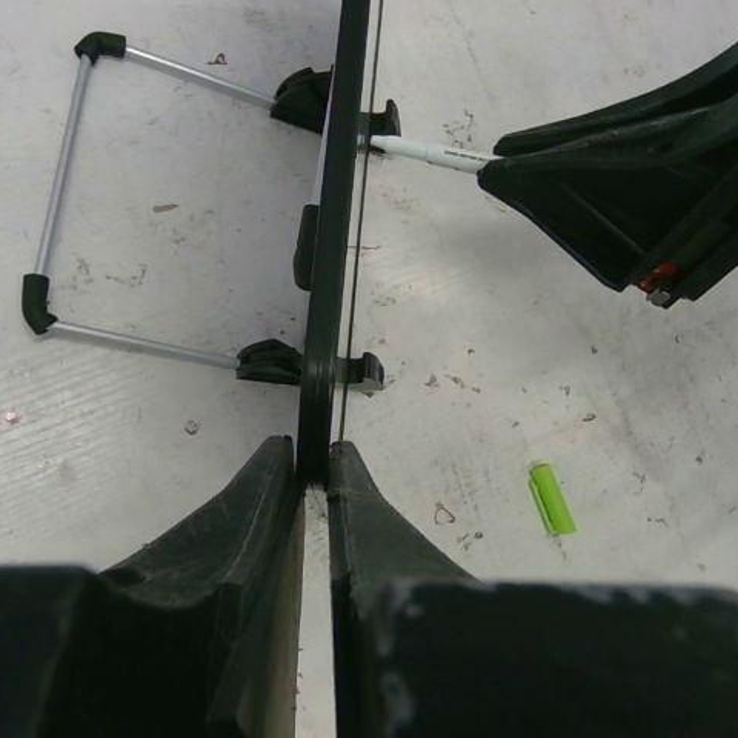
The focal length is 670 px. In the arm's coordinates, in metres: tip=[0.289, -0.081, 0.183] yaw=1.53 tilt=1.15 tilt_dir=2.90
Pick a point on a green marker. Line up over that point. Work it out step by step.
Green marker: pixel (545, 491)
Spot straight below the gripper: (175, 489)
Error right in the image: about 0.207 m
Error up in the image: about 0.004 m
Image right, in the arm's axes = (cos(yaw), sin(yaw)) = (cos(1.53), sin(1.53)) = (0.041, 0.999)
Image up, in the arm's axes = (-sin(yaw), cos(yaw)) = (-0.999, 0.041)
Move = error right * image right + error up * image up = 0.207 * (0.041, 0.999) + 0.004 * (-0.999, 0.041) = (0.004, 0.207) m
Target = tip + move = (0.289, -0.081) + (0.004, 0.207) = (0.293, 0.126) m
Distance to move = sqrt(0.004^2 + 0.207^2) = 0.207 m
Already lined up (within 0.02 m)? 0.207 >= 0.02, so no
